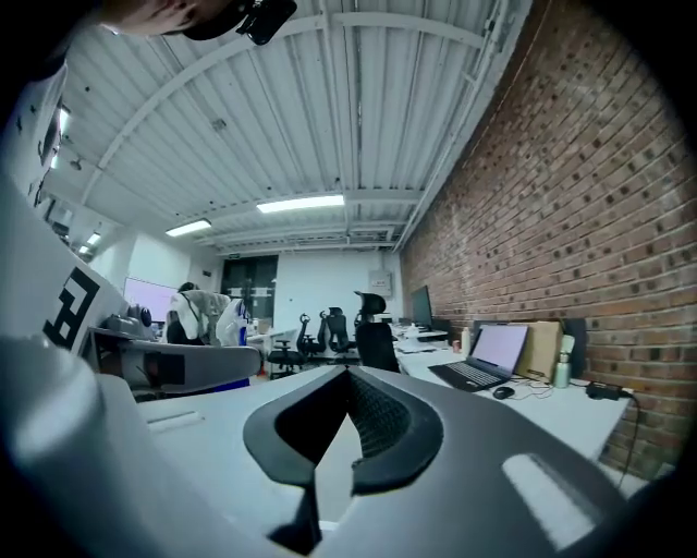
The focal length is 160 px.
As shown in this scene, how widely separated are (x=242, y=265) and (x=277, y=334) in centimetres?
172.3

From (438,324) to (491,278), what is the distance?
67.0cm

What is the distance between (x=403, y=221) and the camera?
243.3 cm

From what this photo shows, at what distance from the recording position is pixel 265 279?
3.052m

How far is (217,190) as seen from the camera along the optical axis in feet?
5.578

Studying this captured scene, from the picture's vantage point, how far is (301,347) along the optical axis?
6.857ft

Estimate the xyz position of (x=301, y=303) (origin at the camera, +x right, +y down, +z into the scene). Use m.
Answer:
(-0.883, 0.455, 2.973)

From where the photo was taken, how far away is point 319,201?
67.46 inches

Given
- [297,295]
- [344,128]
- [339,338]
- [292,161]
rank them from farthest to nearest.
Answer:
1. [297,295]
2. [339,338]
3. [292,161]
4. [344,128]

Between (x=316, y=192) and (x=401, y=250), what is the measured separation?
1.794 m

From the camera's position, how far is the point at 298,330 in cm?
287.3

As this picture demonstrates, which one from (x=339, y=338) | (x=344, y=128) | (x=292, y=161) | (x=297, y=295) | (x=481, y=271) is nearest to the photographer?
(x=481, y=271)

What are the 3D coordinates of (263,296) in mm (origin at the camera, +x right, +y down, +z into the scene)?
(-1663, 349, 2982)

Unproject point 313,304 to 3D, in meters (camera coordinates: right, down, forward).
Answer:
(-0.653, 0.469, 2.959)

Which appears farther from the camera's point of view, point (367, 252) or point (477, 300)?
point (367, 252)

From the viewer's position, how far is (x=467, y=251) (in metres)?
1.183

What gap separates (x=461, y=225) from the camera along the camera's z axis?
1248mm

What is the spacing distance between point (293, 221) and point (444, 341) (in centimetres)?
261.5

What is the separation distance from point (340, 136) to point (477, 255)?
157.8 centimetres

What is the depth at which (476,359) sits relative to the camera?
2.277 feet

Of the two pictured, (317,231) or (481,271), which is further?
(317,231)

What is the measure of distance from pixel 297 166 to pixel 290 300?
2.237 metres

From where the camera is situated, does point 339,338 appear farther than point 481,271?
Yes
